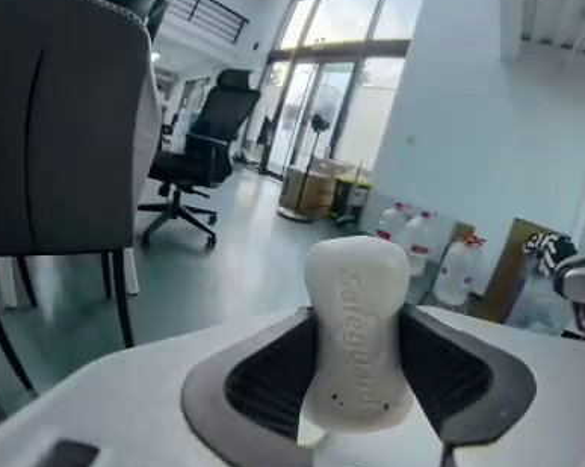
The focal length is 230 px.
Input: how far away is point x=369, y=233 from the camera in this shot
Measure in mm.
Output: I'd estimate 2488 mm.
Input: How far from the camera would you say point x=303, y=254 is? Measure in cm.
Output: About 165 cm from the camera.
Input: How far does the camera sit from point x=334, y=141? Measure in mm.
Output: 3143 mm from the camera.
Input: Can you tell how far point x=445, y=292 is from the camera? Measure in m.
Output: About 1.48 m.
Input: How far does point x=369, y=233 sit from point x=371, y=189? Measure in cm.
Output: 52 cm or so.
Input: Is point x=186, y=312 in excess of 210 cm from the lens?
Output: No
